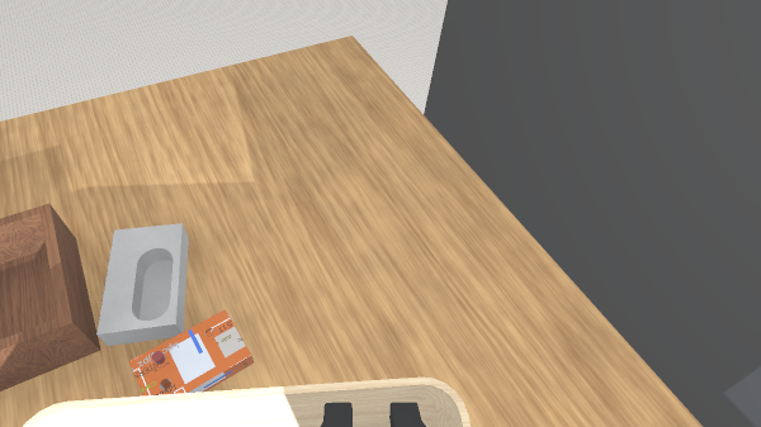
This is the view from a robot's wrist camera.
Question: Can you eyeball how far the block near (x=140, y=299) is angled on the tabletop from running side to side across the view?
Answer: ~78°

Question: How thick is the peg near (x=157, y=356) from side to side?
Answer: ~0.008m

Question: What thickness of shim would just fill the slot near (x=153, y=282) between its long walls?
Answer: ~0.030m

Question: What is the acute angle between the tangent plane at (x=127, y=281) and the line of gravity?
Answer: ~89°

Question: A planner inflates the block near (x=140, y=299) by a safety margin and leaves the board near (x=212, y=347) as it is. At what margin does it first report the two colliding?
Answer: ~0.006m

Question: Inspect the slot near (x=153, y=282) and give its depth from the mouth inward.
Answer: ~0.019m

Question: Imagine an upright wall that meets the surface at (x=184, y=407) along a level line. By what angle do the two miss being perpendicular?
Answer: ~89°

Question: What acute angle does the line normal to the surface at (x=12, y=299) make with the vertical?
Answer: ~0°

